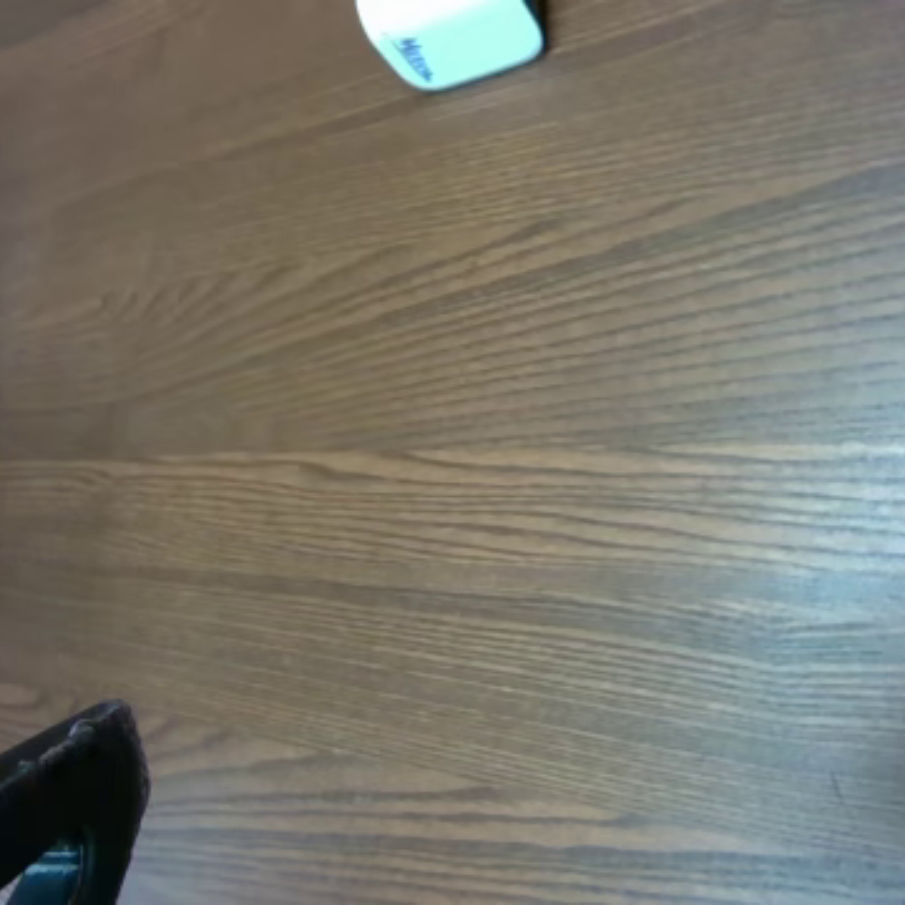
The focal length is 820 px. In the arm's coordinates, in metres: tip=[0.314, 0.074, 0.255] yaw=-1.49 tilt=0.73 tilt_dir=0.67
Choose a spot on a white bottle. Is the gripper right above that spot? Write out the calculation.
White bottle: at (448, 41)
Where the gripper would land: (830, 632)
Offset right in the picture ≈ -0.171 m
Offset up in the picture ≈ 0.302 m
Picture right, in the arm's axes = (cos(yaw), sin(yaw)) = (cos(-1.49), sin(-1.49)) = (0.081, -0.997)
Picture up, in the arm's axes = (-sin(yaw), cos(yaw)) = (0.997, 0.081)
Move = offset right × picture right + offset up × picture up = -0.171 × (0.081, -0.997) + 0.302 × (0.997, 0.081) = (0.287, 0.195) m
Goal = tip + move = (0.314, 0.074) + (0.287, 0.195) = (0.601, 0.269) m
Distance to move = √(0.287² + 0.195²) = 0.347 m
Lined up (within 0.02 m)? 0.347 ≥ 0.02, so no
